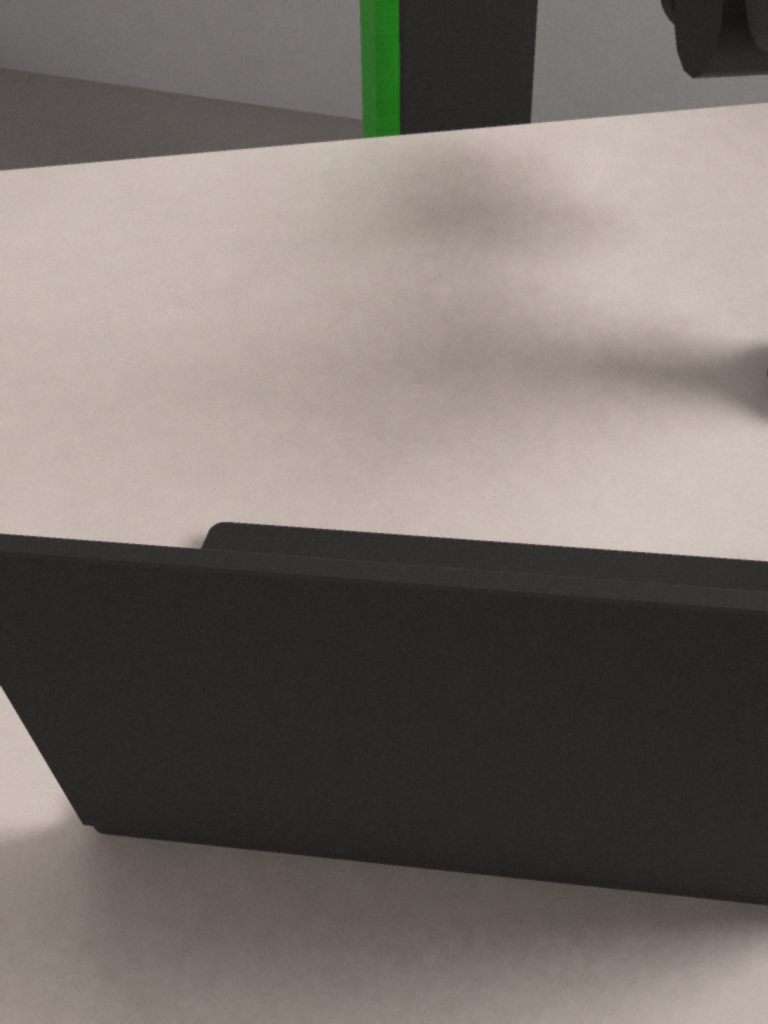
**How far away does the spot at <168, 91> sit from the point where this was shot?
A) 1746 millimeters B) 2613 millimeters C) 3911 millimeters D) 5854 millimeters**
C)

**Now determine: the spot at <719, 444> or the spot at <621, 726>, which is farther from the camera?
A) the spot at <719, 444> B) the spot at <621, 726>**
A)

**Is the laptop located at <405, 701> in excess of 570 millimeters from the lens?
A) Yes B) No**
B)

